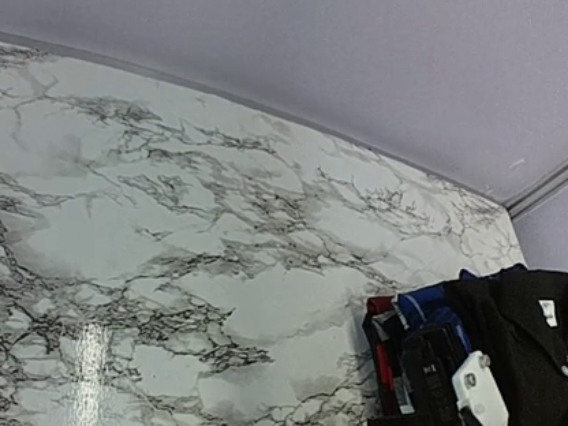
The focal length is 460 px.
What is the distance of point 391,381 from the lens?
1.328 ft

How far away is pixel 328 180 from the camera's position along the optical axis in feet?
1.887

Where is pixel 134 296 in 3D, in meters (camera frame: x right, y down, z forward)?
(-0.123, 0.069, 0.360)

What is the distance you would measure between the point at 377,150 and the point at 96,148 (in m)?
0.413

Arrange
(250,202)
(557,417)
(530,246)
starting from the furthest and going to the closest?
(530,246) > (250,202) > (557,417)

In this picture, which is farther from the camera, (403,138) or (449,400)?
(403,138)

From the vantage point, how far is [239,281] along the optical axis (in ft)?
1.392

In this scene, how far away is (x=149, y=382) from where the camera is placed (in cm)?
32.7

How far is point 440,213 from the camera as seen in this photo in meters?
0.678

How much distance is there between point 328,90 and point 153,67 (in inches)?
8.97

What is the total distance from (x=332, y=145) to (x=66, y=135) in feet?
1.143

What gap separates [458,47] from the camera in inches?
21.60

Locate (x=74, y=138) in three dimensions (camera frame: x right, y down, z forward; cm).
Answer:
(-20.1, -7.5, 41.1)

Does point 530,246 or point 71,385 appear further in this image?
point 530,246

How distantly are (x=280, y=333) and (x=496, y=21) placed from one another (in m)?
0.462

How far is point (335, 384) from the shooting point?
0.416 meters

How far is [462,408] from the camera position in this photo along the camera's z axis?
0.637 ft
